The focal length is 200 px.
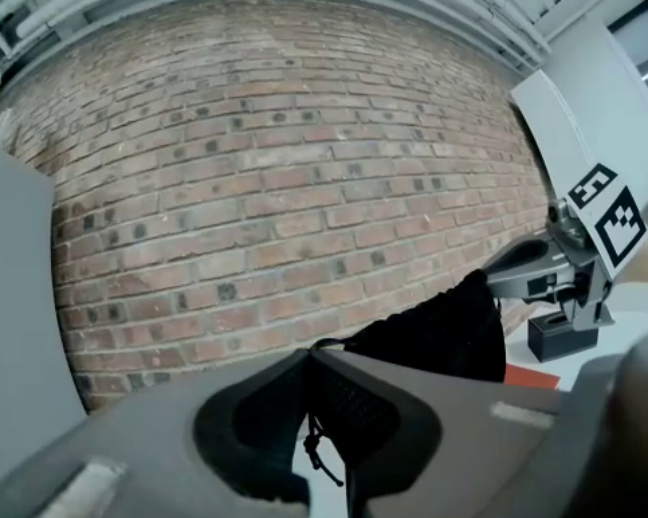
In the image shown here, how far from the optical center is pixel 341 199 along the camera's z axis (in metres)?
0.486

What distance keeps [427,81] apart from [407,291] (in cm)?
85.2

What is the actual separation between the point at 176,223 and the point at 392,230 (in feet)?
1.712

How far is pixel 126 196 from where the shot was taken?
0.344 m

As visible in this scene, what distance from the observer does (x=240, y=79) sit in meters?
0.434

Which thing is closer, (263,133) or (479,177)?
(263,133)

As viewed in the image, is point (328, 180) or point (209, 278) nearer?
point (209, 278)

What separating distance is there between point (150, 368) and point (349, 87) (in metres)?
0.945

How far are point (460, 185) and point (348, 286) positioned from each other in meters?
0.530

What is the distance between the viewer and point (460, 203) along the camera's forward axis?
1.956 feet

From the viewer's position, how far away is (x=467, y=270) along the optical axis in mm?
582

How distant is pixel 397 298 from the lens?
0.504m

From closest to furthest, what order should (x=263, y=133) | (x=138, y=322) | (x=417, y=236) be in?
(x=138, y=322)
(x=263, y=133)
(x=417, y=236)

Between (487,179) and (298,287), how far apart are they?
0.824 metres

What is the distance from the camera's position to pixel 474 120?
687 mm

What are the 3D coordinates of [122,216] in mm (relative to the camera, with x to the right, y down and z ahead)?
(-471, -98, 340)

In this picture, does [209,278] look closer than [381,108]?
Yes

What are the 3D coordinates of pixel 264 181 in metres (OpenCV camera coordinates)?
(-0.135, -0.179, 0.436)

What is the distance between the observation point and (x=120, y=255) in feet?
1.097

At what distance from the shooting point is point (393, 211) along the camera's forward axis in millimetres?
520

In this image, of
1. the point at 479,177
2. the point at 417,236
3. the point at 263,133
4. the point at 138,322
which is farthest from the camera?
the point at 479,177

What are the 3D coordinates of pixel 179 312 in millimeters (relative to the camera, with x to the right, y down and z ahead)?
(-310, 118, 368)

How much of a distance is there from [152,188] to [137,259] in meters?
0.172
